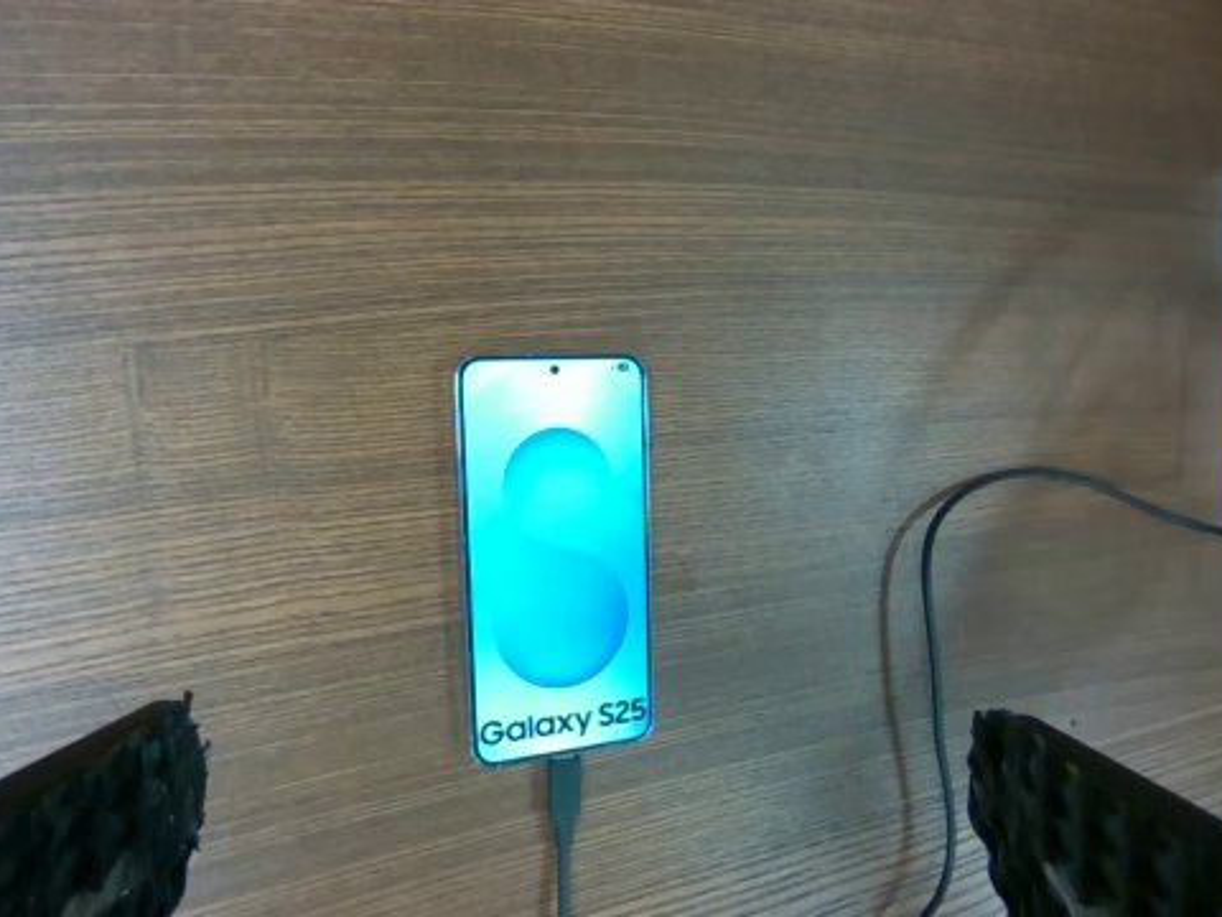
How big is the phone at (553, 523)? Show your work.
Physical size ≈ 14.4 cm
Endpoints: (551, 359), (558, 753)
Size in the image = √((558 - 551)² + (753 - 359)²) = 394 px
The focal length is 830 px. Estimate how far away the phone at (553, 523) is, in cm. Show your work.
Distance = focal length · physical size / size in the image = 830 · 14.4 / 394 = 30.3 cm
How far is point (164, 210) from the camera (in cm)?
25.5
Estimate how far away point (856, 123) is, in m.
0.345
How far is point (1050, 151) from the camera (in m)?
0.386
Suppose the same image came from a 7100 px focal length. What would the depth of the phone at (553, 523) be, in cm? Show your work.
Distance = focal length · physical size / size in the image = 7100 · 14.4 / 394 = 259.5 cm
